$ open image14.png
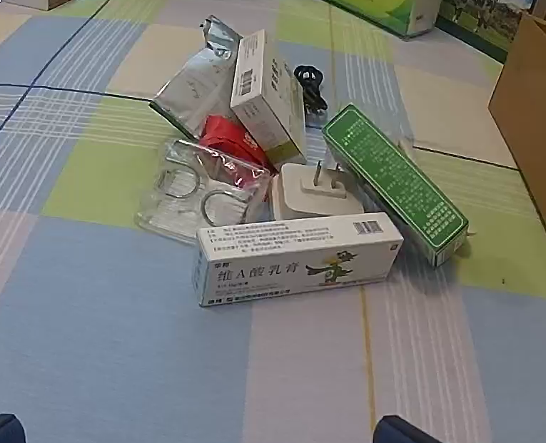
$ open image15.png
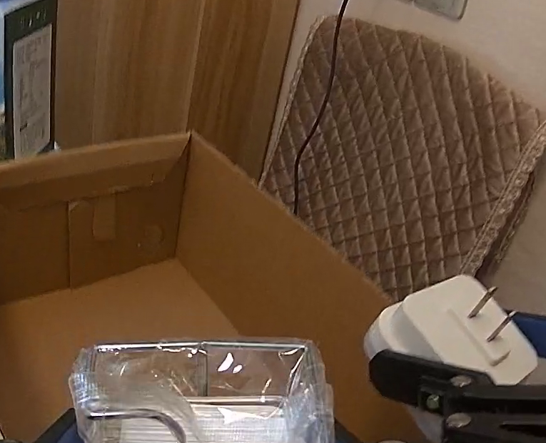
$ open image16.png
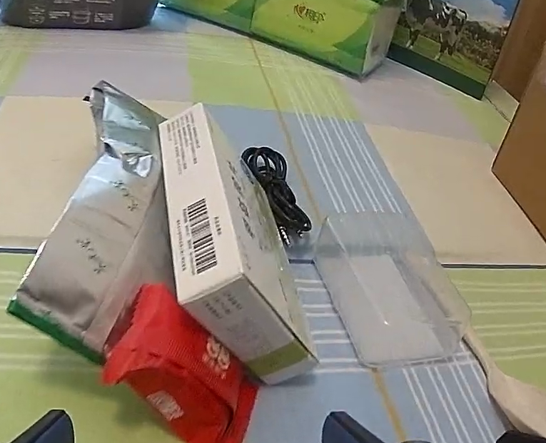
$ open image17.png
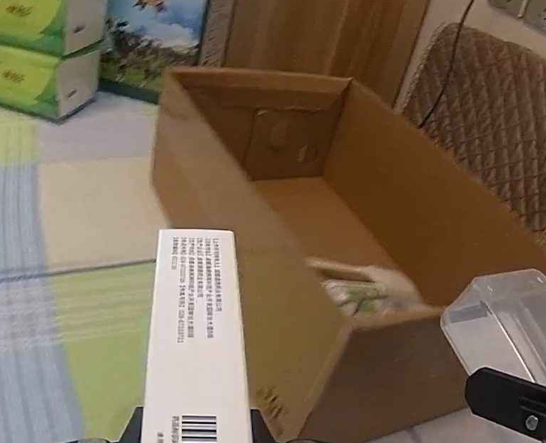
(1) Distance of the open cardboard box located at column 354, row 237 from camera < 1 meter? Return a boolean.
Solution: true
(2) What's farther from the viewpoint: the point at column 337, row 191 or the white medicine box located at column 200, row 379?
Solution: the point at column 337, row 191
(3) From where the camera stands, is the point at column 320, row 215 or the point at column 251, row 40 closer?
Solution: the point at column 320, row 215
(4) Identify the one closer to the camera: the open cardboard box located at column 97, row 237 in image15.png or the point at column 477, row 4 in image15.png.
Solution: the open cardboard box located at column 97, row 237 in image15.png
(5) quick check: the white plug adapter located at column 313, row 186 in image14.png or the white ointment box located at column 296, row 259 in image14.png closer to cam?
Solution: the white ointment box
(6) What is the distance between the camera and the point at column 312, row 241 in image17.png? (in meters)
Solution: roughly 0.532 meters
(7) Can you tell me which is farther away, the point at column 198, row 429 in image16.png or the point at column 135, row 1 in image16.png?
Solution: the point at column 135, row 1 in image16.png
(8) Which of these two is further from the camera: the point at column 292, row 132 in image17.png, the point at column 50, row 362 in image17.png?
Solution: the point at column 292, row 132 in image17.png
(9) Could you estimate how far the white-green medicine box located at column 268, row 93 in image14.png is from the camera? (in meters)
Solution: roughly 0.389 meters
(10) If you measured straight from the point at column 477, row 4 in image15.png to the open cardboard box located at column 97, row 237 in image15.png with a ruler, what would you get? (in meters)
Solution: roughly 0.595 meters
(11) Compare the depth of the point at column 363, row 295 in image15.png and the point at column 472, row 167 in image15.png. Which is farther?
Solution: the point at column 472, row 167 in image15.png
